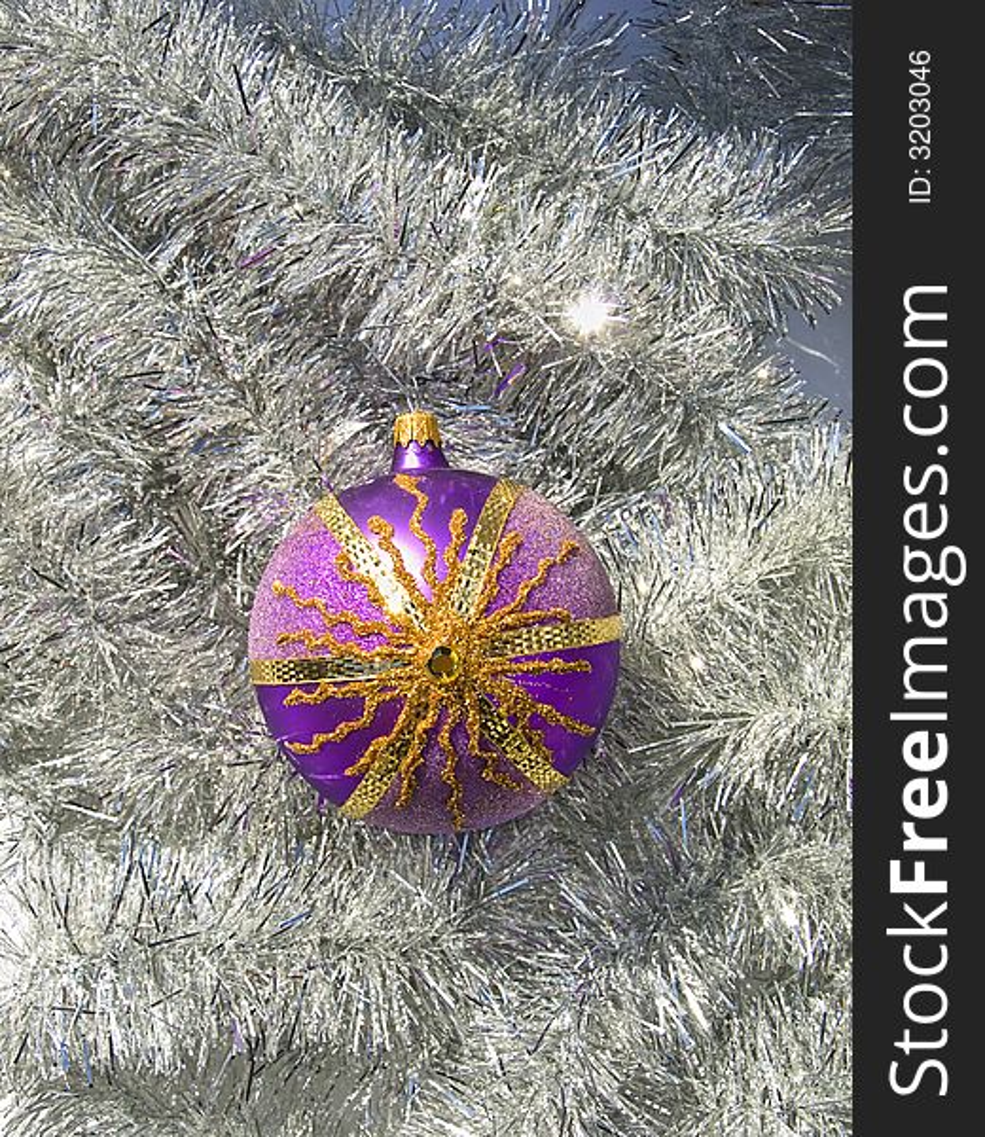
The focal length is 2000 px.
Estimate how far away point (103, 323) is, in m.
0.481
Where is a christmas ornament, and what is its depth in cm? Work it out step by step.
Position in the image: (432, 643)
Opposite edges: (402, 415), (459, 829)
Span in pixels = sqrt((459 - 402)^2 + (829 - 415)^2) = 418 px
Actual span ≈ 9.0 cm
Depth = focal length * actual span / span in pixels = 2000 * 9.0 / 418 = 43.1 cm
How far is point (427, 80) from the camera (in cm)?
50.4
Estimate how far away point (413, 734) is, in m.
0.428
